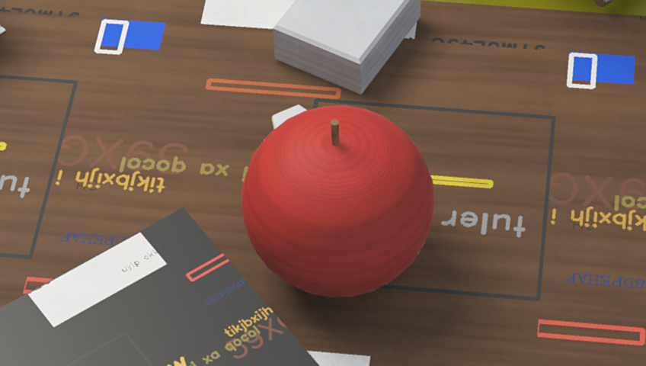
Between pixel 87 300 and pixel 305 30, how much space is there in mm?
142

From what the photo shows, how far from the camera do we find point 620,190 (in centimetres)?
79.6

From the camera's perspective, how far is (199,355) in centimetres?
72.4

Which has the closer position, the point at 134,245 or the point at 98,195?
the point at 134,245

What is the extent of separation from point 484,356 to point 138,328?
11.4cm

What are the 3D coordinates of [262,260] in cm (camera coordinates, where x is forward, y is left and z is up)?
(75.9, 2.0, -2.5)

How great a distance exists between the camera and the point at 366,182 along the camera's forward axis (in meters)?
0.731

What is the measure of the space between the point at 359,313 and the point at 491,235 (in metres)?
0.055

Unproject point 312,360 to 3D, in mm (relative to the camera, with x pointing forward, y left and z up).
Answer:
(722, 3, -55)

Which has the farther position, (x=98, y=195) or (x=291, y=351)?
(x=98, y=195)

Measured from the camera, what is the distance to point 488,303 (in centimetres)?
76.7

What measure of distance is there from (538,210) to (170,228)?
0.128 m

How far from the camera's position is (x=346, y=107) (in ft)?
2.479

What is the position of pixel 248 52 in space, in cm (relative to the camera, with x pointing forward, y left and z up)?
(84.3, 2.7, 4.8)

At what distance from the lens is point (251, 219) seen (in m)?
0.747

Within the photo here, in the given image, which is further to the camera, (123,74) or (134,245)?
(123,74)

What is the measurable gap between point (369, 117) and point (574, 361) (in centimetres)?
10.3

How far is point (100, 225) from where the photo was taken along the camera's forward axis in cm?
79.4

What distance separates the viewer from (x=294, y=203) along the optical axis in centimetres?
73.2

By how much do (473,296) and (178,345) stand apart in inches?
4.13

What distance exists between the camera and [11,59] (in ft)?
2.770
